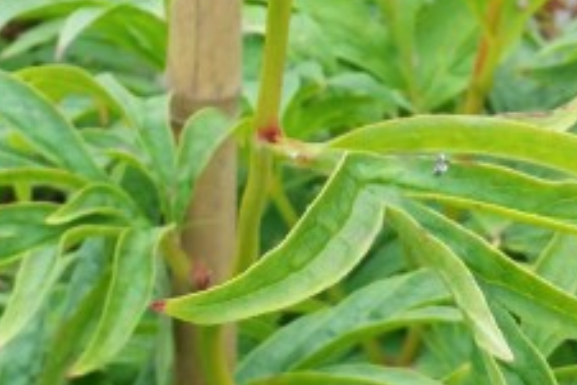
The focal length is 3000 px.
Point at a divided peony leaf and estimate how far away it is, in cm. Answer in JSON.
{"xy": [297, 256], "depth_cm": 104.5}
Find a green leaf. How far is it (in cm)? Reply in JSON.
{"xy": [361, 381], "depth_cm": 115.9}
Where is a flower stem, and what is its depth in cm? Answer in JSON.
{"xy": [271, 72], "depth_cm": 107.4}
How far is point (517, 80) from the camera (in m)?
1.398
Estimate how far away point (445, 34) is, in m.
1.400
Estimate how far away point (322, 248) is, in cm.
104.9
